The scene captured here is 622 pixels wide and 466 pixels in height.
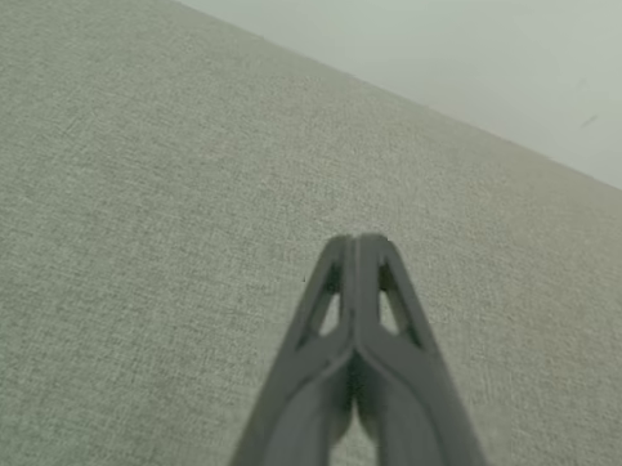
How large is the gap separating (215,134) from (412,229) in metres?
0.099

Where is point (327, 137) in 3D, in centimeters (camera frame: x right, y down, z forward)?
(0.8, -5.0, 32.4)

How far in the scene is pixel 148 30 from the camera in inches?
13.88

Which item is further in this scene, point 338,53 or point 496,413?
point 338,53

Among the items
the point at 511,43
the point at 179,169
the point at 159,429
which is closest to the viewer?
the point at 159,429

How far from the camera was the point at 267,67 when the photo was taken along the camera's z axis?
0.373m

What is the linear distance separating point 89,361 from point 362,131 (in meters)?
0.208

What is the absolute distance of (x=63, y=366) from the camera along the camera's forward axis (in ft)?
0.588

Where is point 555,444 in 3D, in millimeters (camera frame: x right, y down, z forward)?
(86, 74, 220)

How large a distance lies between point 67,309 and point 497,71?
19.89 inches

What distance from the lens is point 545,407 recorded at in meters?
0.230

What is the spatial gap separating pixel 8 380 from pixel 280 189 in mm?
131

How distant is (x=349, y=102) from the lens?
0.373 meters

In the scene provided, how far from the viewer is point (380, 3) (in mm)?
563

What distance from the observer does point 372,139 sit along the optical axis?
34.3 cm

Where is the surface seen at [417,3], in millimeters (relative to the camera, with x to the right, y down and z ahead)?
(98, -211, 561)

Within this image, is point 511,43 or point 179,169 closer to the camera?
point 179,169

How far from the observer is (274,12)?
1.882 feet

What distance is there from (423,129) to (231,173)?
0.531 ft

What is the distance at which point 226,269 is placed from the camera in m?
0.223

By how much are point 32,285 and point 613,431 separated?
0.211 m

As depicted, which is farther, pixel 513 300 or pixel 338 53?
pixel 338 53

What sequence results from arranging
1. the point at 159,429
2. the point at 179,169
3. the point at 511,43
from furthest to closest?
the point at 511,43, the point at 179,169, the point at 159,429
